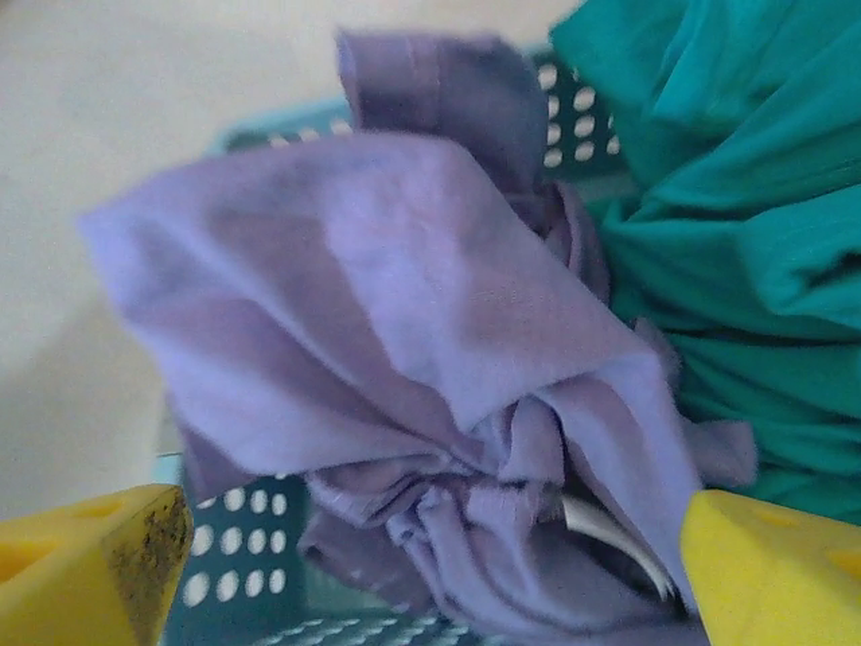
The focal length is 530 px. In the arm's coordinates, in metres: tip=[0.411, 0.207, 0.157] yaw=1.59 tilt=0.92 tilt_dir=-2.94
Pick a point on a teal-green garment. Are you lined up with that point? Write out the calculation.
Teal-green garment: at (728, 202)
Where the gripper would land, going straight down: (478, 529)
Error right in the picture ≈ 0.067 m
Error up in the picture ≈ 0.071 m
Picture right, in the arm's axes = (cos(yaw), sin(yaw)) = (cos(1.59), sin(1.59)) = (-0.019, 1.000)
Picture up, in the arm's axes = (-sin(yaw), cos(yaw)) = (-1.000, -0.019)
Move = error right × picture right + error up × picture up = 0.067 × (-0.019, 1.000) + 0.071 × (-1.000, -0.019) = (-0.072, 0.066) m
Goal = tip + move = (0.411, 0.207) + (-0.072, 0.066) = (0.339, 0.273) m
Distance to move = √((-0.072)² + 0.066²) = 0.098 m
Lined up (within 0.02 m)? 0.098 ≥ 0.02, so no
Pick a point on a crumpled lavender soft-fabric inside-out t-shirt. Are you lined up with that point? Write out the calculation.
Crumpled lavender soft-fabric inside-out t-shirt: at (404, 310)
Where the gripper would land, going straight down: (478, 529)
Error right in the picture ≈ -0.011 m
Error up in the picture ≈ 0.047 m
Picture right, in the arm's axes = (cos(yaw), sin(yaw)) = (cos(1.59), sin(1.59)) = (-0.019, 1.000)
Picture up, in the arm's axes = (-sin(yaw), cos(yaw)) = (-1.000, -0.019)
Move = error right × picture right + error up × picture up = -0.011 × (-0.019, 1.000) + 0.047 × (-1.000, -0.019) = (-0.047, -0.012) m
Goal = tip + move = (0.411, 0.207) + (-0.047, -0.012) = (0.364, 0.195) m
Distance to move = √((-0.047)² + (-0.012)²) = 0.049 m
Lined up (within 0.02 m)? 0.049 ≥ 0.02, so no
